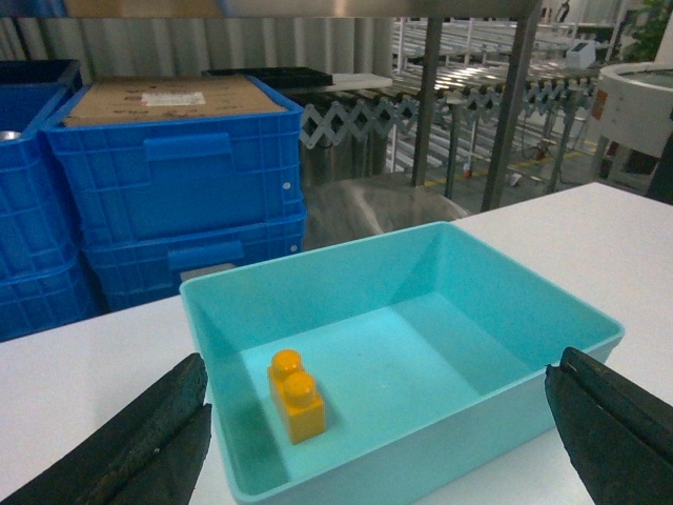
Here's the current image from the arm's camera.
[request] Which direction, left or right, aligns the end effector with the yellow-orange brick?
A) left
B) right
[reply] A)
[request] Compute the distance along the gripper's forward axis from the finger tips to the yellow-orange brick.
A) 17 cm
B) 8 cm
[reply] A)
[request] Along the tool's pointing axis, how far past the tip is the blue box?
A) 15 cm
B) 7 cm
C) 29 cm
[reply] C)
